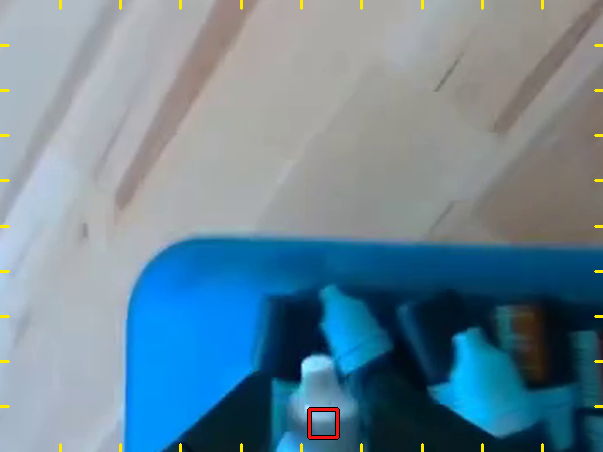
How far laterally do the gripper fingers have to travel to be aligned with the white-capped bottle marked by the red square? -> Left: 0.2 cm
